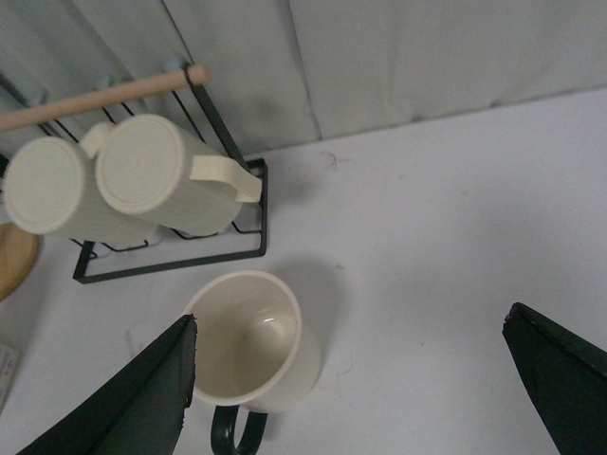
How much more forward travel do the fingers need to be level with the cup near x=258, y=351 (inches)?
6.4 in
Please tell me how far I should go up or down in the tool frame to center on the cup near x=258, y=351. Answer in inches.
down: 7.6 in
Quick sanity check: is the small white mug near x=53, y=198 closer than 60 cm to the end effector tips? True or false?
true
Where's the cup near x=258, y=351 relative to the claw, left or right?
left
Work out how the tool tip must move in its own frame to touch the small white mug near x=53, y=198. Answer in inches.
left: 7.6 in; down: 1.9 in; forward: 6.9 in
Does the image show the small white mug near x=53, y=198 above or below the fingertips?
above
